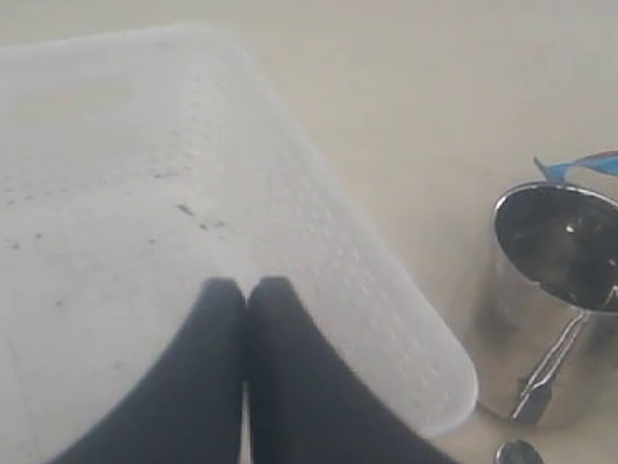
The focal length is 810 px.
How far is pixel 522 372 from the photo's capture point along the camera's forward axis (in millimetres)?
331

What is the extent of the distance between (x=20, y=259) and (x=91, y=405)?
8.4 centimetres

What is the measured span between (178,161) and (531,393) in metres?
0.200

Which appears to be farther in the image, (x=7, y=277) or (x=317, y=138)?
(x=317, y=138)

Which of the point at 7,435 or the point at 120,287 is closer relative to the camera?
the point at 7,435

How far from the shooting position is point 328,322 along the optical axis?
0.343 meters

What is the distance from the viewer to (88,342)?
1.147 feet

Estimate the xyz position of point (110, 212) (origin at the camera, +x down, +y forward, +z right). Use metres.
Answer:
(-0.009, 0.400, -0.099)

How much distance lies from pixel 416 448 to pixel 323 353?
1.9 centimetres

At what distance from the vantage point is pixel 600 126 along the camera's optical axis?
0.511 meters

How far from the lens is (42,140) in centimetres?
37.1

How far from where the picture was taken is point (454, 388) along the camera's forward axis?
0.273m

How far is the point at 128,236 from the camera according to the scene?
392mm

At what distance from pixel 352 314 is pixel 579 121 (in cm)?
25.9

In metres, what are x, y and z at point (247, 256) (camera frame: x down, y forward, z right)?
(0.012, 0.395, -0.030)

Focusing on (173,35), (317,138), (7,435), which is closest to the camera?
(7,435)

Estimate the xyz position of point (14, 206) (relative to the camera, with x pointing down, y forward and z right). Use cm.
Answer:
(-1.2, 39.0, -14.3)

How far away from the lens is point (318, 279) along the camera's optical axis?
346mm

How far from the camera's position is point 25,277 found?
367mm

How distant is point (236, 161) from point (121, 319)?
90mm

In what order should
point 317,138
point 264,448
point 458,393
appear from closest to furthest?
point 264,448
point 458,393
point 317,138

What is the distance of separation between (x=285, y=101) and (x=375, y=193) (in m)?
0.088
